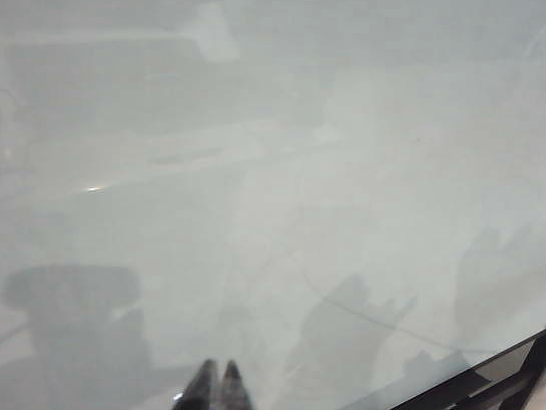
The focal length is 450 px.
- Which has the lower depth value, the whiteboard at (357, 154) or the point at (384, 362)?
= whiteboard at (357, 154)
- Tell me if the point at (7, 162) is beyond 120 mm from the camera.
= yes
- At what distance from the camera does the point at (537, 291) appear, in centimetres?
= 68.9
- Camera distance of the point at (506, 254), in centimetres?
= 58.4
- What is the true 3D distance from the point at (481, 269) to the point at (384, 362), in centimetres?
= 16.4
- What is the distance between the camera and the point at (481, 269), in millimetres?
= 571
